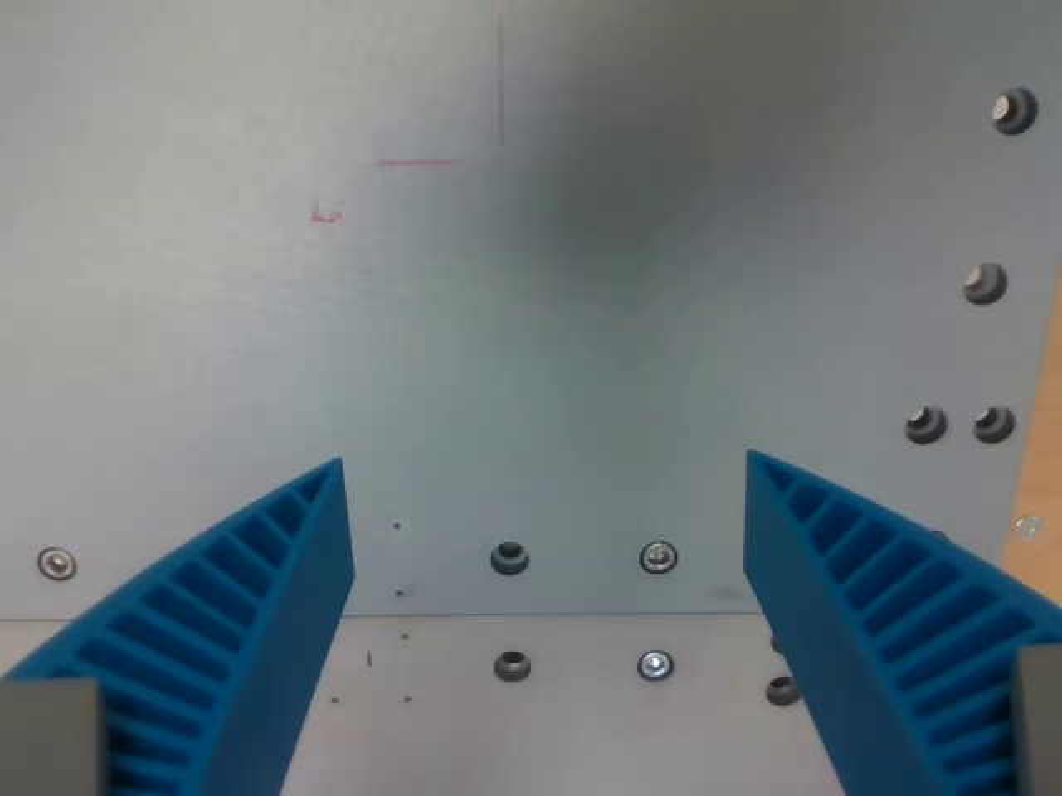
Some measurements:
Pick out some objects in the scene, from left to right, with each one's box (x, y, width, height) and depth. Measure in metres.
1. silver metal screw: [38, 547, 38, 33]; 0.472 m
2. black rubber grommet: [490, 542, 39, 33]; 0.472 m
3. black rubber grommet: [494, 650, 37, 33]; 0.493 m
4. silver metal screw: [639, 650, 35, 32]; 0.493 m
5. silver metal screw: [641, 541, 36, 33]; 0.471 m
6. black rubber grommet: [765, 675, 36, 31]; 0.498 m
7. black rubber grommet: [906, 406, 42, 38]; 0.449 m
8. black rubber grommet: [964, 264, 43, 41]; 0.427 m
9. black rubber grommet: [974, 406, 42, 38]; 0.450 m
10. black rubber grommet: [992, 88, 47, 48]; 0.401 m
11. silver metal screw: [992, 95, 20, 28]; 0.401 m
12. silver metal screw: [1016, 516, 26, 21]; 0.475 m

